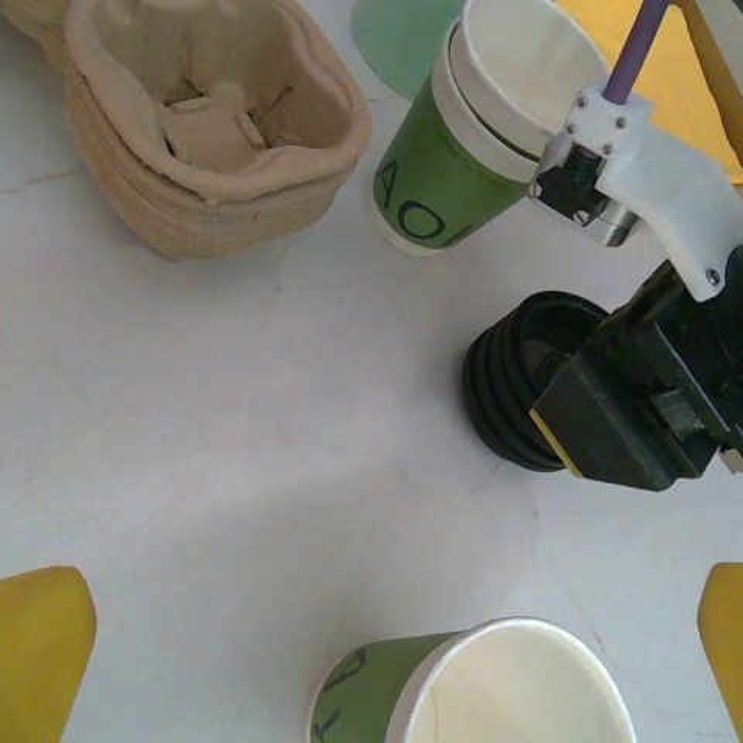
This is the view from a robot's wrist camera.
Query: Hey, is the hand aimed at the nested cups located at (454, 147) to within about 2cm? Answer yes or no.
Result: no
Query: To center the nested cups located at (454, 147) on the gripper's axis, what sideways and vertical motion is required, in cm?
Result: 2.9cm right; 4.3cm up
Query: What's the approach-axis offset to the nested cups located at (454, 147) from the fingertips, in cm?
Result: 22.8cm
